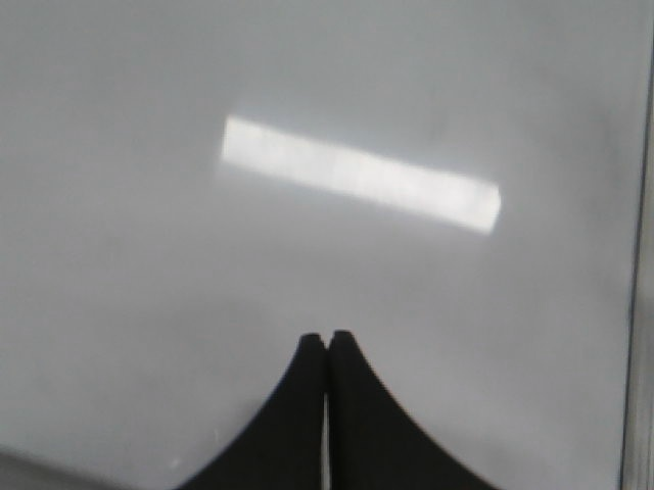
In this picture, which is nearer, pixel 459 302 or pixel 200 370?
pixel 200 370

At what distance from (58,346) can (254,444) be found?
0.12 m

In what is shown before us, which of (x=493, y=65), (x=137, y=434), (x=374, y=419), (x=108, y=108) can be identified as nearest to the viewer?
(x=374, y=419)

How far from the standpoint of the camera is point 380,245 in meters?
0.19

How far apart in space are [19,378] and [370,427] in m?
0.14

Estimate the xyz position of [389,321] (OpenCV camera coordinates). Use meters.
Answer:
(0.022, 0.032, 0.185)

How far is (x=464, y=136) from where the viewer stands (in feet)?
0.67

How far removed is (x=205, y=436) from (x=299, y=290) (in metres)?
0.06

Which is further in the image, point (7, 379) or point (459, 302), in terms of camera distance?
point (459, 302)

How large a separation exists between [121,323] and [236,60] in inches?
4.16

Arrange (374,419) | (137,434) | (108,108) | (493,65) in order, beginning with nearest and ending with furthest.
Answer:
(374,419)
(137,434)
(108,108)
(493,65)

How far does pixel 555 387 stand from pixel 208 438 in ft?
0.41

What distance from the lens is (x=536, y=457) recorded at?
0.18 meters

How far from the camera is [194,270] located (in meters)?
0.18

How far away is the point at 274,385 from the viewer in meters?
0.17

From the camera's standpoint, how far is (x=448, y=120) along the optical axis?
205mm

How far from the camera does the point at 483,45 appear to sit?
211 millimetres

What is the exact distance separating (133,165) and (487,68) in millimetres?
147

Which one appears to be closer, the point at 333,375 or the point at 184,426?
the point at 333,375

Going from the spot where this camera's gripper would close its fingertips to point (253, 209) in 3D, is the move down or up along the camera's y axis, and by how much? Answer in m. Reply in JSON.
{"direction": "up", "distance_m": 0.041}

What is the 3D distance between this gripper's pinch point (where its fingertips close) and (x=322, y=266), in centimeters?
7.1

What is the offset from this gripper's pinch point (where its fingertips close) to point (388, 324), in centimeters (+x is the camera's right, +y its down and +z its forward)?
(2.1, 0.1, 6.8)

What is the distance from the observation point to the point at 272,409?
8.1 cm

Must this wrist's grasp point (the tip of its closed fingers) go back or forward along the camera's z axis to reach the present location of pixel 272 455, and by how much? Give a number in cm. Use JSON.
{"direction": "back", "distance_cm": 4.9}

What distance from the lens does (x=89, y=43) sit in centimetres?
18.7

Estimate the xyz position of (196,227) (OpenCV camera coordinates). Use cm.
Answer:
(-4.9, -0.3, 18.2)

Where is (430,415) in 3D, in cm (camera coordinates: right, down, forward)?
(3.5, 6.4, 17.6)
